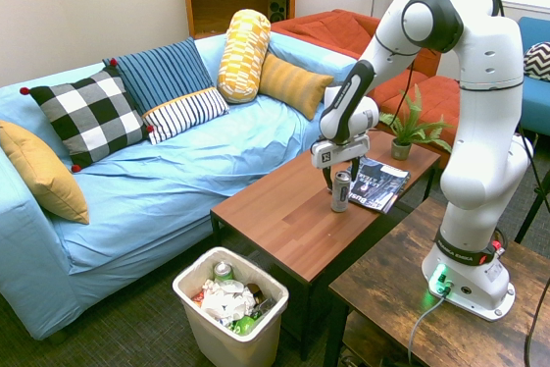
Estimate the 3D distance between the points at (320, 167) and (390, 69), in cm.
40.8
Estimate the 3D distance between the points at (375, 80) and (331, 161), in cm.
36.2
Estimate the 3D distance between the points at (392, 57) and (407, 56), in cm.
3.2
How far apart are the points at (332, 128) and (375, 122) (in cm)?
14.2
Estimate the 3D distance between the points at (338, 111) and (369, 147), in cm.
30.2
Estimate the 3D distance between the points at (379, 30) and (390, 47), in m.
0.046
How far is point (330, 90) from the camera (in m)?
1.114
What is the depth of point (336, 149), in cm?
120.9
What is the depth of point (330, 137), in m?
1.040
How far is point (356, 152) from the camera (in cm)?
124.4
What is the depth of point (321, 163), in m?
1.201
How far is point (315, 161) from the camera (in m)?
1.198
